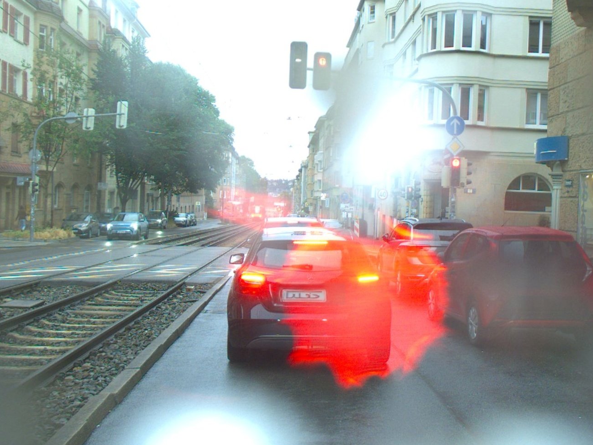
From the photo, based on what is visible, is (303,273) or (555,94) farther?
(555,94)

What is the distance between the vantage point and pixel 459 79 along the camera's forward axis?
33789 millimetres

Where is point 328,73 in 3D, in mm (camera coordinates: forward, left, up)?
(21872, -950, 4214)

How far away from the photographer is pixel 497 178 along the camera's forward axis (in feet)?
113

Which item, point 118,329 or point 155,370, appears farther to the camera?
point 118,329

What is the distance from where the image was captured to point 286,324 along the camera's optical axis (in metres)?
7.55

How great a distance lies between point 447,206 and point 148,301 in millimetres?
27226

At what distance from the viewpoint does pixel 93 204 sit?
63159 millimetres

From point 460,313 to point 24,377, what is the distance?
5.63 metres

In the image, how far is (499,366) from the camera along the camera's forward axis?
8.24 metres

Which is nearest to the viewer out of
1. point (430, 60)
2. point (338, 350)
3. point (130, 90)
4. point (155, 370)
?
point (155, 370)

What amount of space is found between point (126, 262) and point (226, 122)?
58454 millimetres

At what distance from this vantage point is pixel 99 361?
320 inches

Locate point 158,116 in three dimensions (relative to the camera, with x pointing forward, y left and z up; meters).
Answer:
(56.03, 10.43, 7.67)

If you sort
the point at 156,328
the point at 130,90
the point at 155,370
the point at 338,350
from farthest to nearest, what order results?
the point at 130,90
the point at 156,328
the point at 338,350
the point at 155,370

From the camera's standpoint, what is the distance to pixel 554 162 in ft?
62.4

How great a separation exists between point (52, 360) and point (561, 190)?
13.8 meters

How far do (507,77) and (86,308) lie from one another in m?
26.4

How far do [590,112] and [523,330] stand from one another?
30.3ft

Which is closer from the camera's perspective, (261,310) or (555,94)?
(261,310)

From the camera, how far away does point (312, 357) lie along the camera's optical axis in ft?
24.7

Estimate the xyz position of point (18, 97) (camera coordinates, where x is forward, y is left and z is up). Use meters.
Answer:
(38.17, 14.32, 6.14)

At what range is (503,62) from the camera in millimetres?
34221
